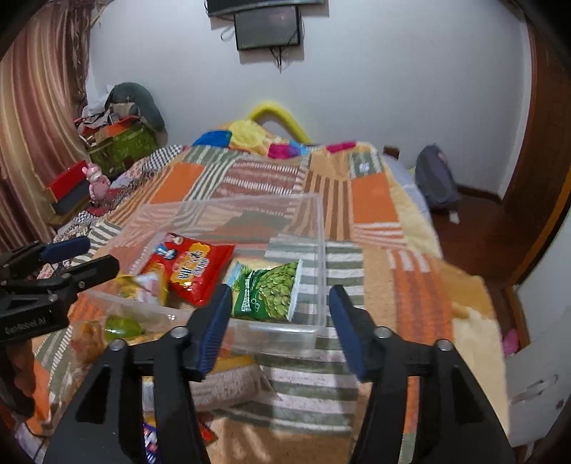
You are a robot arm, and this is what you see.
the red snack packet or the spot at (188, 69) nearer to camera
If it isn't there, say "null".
the red snack packet
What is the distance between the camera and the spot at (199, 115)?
136.9 centimetres
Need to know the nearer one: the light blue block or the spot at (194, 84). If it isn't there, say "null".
null
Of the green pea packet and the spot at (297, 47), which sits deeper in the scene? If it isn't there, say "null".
the spot at (297, 47)
